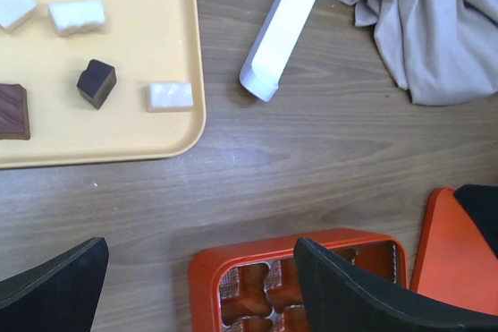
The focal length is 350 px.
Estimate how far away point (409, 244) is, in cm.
39.2
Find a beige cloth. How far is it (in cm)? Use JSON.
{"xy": [435, 28], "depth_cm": 34.7}
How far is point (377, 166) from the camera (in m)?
0.370
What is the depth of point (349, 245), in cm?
28.5
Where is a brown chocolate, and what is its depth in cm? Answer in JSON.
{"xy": [10, 113], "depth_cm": 22.5}
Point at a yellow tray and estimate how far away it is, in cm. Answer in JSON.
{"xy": [149, 40], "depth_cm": 27.3}
